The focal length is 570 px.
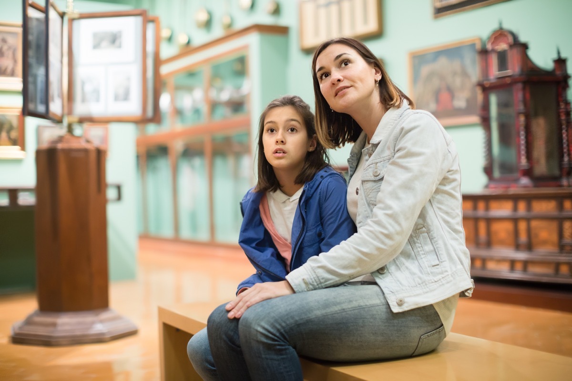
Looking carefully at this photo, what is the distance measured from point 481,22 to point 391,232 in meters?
4.36

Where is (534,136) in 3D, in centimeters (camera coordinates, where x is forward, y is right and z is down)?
(445, 194, -42)

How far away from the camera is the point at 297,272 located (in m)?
1.46

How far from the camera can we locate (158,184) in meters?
10.0

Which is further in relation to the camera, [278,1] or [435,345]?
[278,1]

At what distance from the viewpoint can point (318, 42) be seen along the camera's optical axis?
22.2 ft

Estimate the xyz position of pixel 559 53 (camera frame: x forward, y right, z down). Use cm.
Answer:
(448, 215, -108)

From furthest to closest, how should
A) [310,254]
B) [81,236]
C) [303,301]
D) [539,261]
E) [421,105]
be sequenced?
[421,105]
[539,261]
[81,236]
[310,254]
[303,301]

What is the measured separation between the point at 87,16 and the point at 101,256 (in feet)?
4.97

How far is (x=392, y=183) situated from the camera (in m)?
1.42

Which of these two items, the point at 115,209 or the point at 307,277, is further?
the point at 115,209

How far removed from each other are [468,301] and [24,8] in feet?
11.9

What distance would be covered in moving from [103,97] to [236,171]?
14.6 ft

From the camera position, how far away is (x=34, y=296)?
16.8 ft

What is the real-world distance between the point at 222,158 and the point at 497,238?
4.69 meters

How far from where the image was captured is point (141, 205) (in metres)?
10.6

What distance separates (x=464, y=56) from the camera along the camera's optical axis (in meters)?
5.27

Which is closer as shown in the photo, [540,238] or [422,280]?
[422,280]

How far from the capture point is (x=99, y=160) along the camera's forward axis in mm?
3572

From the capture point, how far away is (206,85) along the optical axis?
8.43 metres

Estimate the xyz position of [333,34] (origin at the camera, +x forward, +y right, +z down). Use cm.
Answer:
(665, 56, -183)

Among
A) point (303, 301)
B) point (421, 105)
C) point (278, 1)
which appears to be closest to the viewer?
point (303, 301)

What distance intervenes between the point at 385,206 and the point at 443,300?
30 centimetres
